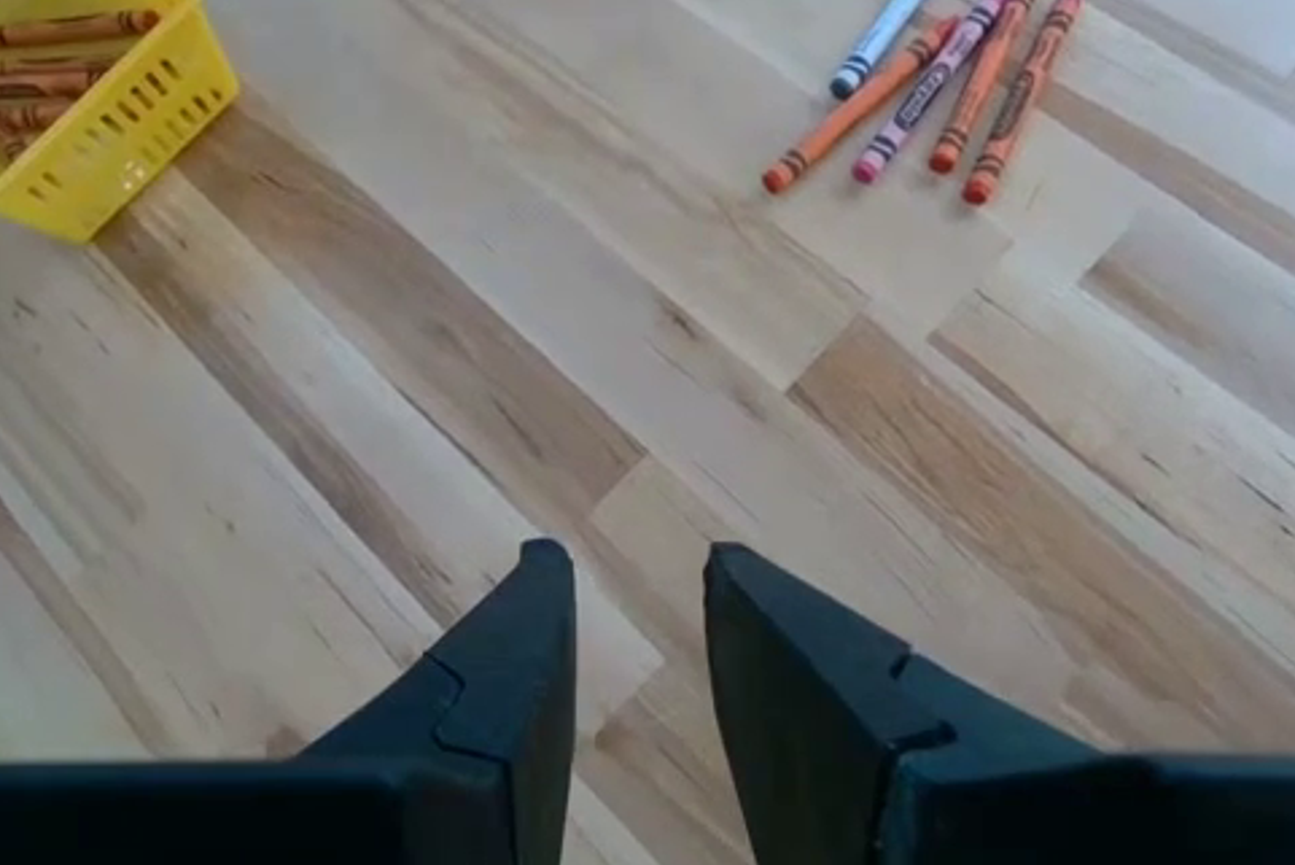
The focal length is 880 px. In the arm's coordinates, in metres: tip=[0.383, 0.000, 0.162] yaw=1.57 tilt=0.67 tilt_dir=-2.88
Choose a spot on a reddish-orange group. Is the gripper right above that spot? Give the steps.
Reddish-orange group: at (986, 76)
Going straight down, the gripper lands at: (716, 640)
Gap right in the image ≈ 0.101 m
Gap up in the image ≈ 0.187 m
Image right, in the arm's axes = (cos(yaw), sin(yaw)) = (cos(1.57), sin(1.57)) = (0.001, 1.000)
Image up, in the arm's axes = (-sin(yaw), cos(yaw)) = (-1.000, 0.001)
Move = gap right × image right + gap up × image up = 0.101 × (0.001, 1.000) + 0.187 × (-1.000, 0.001) = (-0.187, 0.101) m
New position = tip + move = (0.383, 0.000) + (-0.187, 0.101) = (0.196, 0.101) m
Length of the move = √((-0.187)² + 0.101²) = 0.213 m
Lined up (within 0.02 m)? 0.213 ≥ 0.02, so no
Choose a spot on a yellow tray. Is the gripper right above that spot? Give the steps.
Yellow tray: at (12, 79)
Going straight down, the gripper lands at: (716, 640)
Gap right in the image ≈ -0.274 m
Gap up in the image ≈ 0.225 m
Image right, in the arm's axes = (cos(yaw), sin(yaw)) = (cos(1.57), sin(1.57)) = (0.001, 1.000)
Image up, in the arm's axes = (-sin(yaw), cos(yaw)) = (-1.000, 0.001)
Move = gap right × image right + gap up × image up = -0.274 × (0.001, 1.000) + 0.225 × (-1.000, 0.001) = (-0.225, -0.274) m
New position = tip + move = (0.383, 0.000) + (-0.225, -0.274) = (0.158, -0.274) m
Length of the move = √((-0.225)² + (-0.274)²) = 0.355 m
Lined up (within 0.02 m)? 0.355 ≥ 0.02, so no
